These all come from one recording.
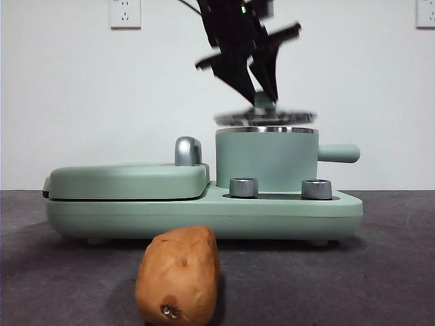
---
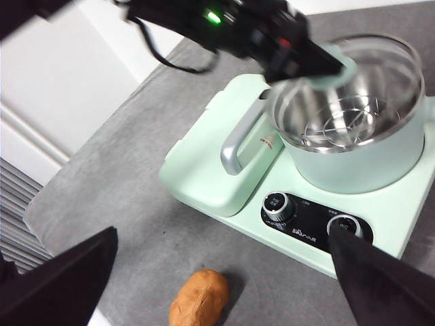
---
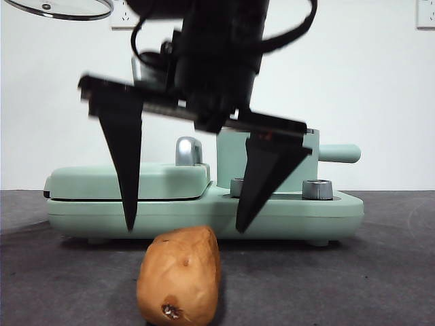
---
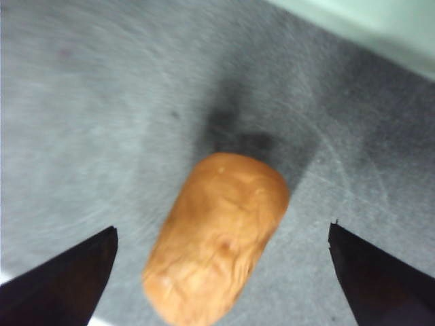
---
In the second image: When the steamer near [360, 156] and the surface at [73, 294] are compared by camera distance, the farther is the steamer near [360, 156].
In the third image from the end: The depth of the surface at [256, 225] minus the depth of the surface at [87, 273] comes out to 11.4 in.
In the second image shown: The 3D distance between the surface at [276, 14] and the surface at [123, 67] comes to 59.9 in.
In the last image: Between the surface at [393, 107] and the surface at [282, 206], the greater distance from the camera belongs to the surface at [393, 107].
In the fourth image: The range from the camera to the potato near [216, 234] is 4.9 in.
